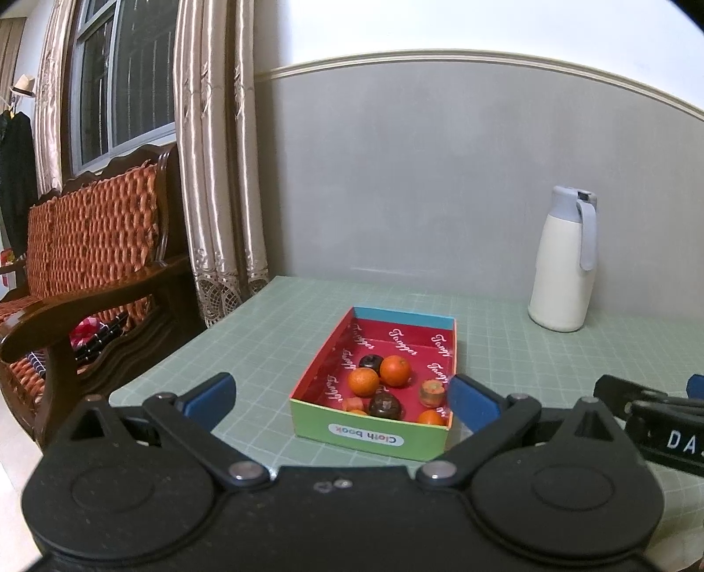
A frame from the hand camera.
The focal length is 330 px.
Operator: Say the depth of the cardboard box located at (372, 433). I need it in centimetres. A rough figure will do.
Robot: I'd say 29 cm.
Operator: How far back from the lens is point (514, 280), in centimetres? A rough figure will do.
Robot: 65 cm or so.
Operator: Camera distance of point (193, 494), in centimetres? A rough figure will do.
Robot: 5 cm.
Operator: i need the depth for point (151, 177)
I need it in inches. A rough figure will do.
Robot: Its depth is about 29 in.
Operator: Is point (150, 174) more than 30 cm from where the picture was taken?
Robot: yes
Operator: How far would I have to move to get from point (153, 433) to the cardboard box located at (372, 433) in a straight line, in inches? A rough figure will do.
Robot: Straight line: 10 in.
